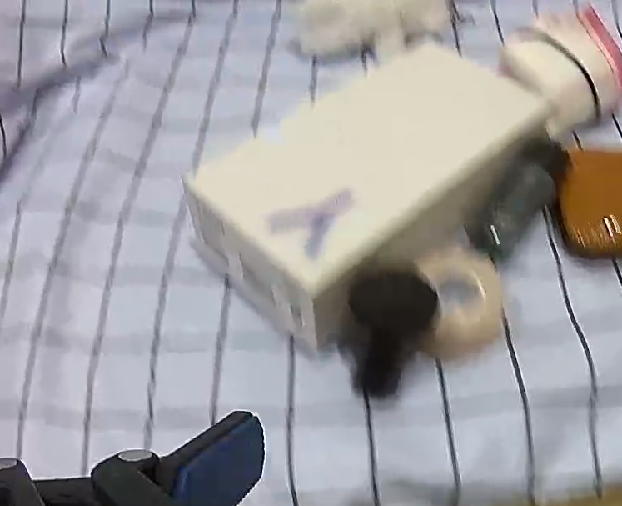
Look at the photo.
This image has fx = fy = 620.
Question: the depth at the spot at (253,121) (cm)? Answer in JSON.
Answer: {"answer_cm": 39.8}

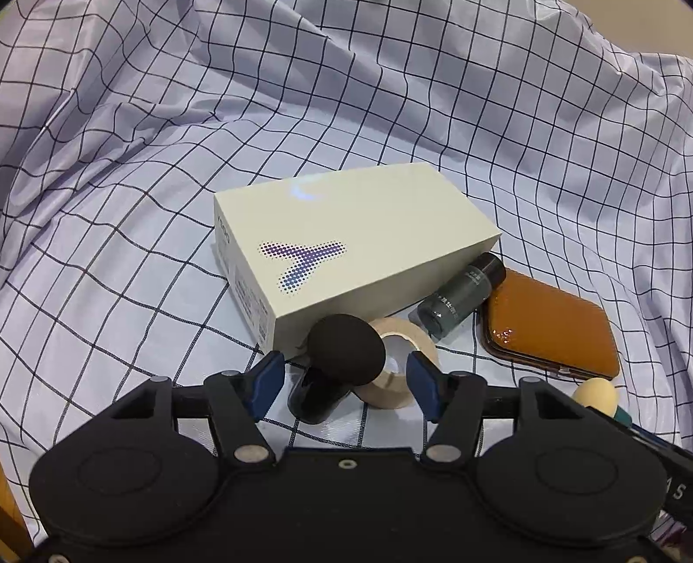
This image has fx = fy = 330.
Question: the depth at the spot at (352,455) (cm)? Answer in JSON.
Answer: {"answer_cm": 6.0}

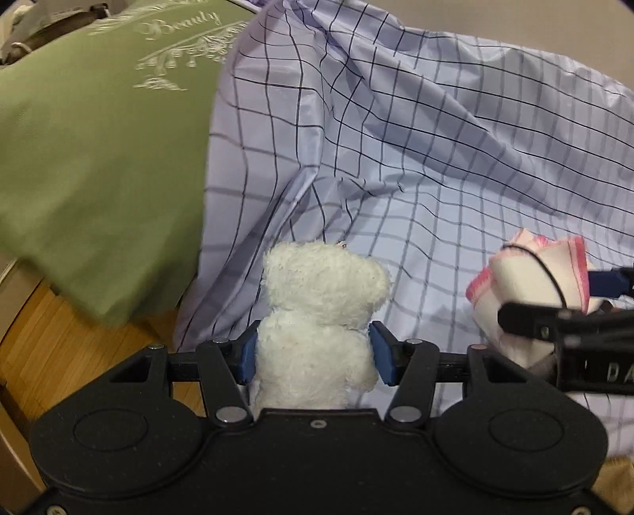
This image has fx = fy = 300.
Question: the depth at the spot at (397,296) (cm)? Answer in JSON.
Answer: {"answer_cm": 27.5}

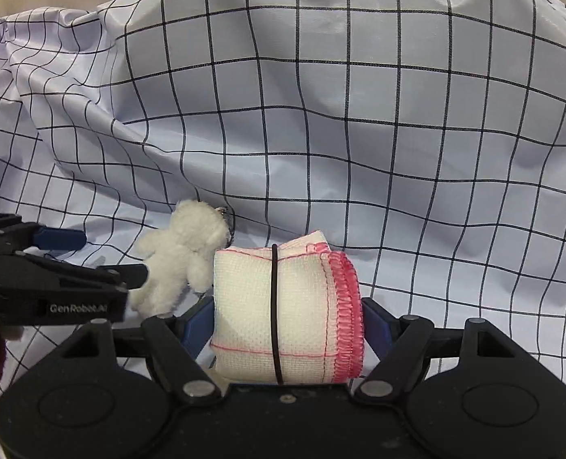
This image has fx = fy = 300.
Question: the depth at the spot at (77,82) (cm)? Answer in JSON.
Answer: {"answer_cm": 20.1}

